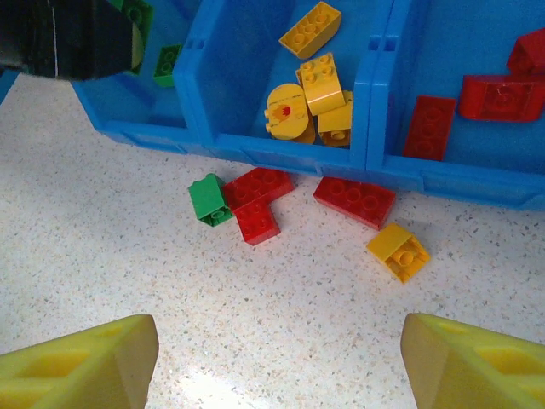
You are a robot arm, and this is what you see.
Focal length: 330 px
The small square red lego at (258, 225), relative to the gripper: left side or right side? left
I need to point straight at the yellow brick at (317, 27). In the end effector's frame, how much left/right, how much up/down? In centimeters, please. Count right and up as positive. [+4.4, +8.8]
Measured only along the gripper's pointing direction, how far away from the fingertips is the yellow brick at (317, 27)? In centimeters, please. 33.5
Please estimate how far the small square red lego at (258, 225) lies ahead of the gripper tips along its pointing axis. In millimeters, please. 202
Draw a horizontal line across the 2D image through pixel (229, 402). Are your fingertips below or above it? above
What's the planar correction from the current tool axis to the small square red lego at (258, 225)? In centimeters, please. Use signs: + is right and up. [-1.7, -7.9]
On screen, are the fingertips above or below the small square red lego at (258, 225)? below
